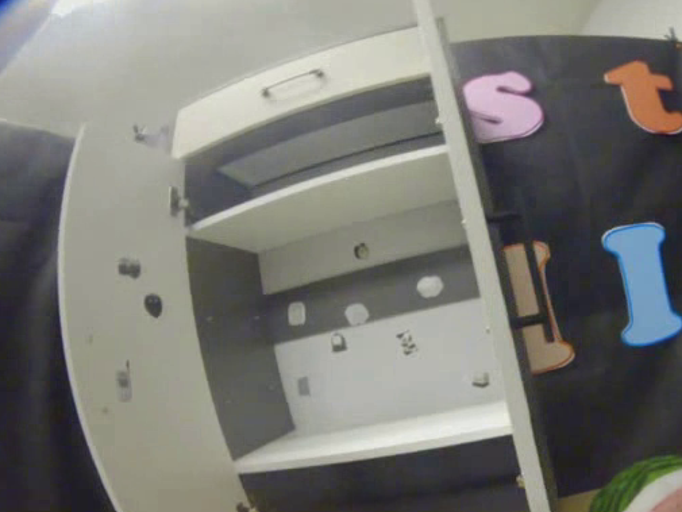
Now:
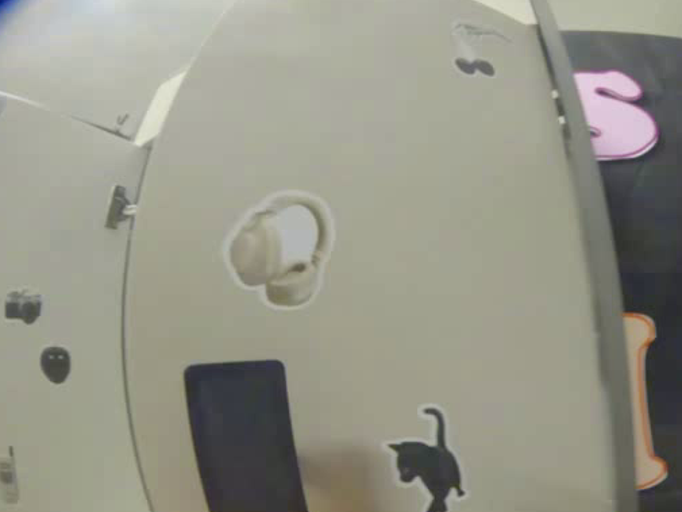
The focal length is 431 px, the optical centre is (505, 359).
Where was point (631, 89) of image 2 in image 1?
[523, 84]
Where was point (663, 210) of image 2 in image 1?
[551, 169]
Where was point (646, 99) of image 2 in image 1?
[535, 90]
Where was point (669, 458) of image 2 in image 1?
[573, 343]
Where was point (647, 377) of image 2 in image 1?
[548, 285]
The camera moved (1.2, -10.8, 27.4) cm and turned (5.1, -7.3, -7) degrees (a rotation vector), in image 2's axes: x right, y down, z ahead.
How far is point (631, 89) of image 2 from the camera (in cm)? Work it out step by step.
Match in image 1: (523, 84)
Lens distortion: too large to triangulate
Depth ≈ 63.4 cm
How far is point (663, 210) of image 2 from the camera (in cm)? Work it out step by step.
Match in image 1: (551, 169)
Lens distortion: too large to triangulate
Depth ≈ 62.8 cm
